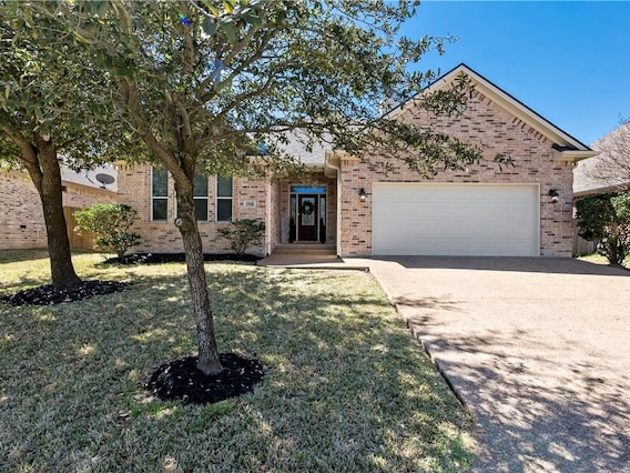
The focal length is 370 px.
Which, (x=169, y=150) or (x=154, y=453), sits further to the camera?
(x=169, y=150)

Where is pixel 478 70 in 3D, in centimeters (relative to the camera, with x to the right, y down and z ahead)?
(532, -539, 1176)

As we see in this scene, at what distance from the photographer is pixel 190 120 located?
136 inches

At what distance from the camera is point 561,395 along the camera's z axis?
309 cm

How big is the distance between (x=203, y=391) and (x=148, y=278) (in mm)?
6240

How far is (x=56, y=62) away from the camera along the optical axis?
2.66 metres

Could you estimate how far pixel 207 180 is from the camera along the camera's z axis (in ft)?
42.6

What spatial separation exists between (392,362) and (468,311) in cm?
250

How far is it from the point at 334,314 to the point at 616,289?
239 inches

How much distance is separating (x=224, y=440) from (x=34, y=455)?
1276 millimetres

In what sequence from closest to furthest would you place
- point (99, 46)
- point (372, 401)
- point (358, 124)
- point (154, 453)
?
point (99, 46)
point (154, 453)
point (372, 401)
point (358, 124)

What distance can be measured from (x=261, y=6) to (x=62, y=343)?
4.58 m

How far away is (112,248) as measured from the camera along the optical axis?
1204 cm

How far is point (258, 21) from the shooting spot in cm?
161

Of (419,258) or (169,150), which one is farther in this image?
(419,258)

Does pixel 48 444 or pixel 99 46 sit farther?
pixel 48 444

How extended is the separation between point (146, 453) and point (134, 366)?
1623 millimetres

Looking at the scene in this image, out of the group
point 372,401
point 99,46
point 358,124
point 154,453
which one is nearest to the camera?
point 99,46

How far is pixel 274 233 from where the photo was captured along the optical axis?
49.2 ft

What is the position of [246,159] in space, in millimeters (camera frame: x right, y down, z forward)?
(-1095, -1241, 5911)

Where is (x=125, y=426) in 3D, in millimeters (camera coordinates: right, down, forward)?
(-1445, 1455, 2833)

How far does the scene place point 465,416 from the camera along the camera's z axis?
281 cm

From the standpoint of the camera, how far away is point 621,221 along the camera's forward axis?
10087 millimetres
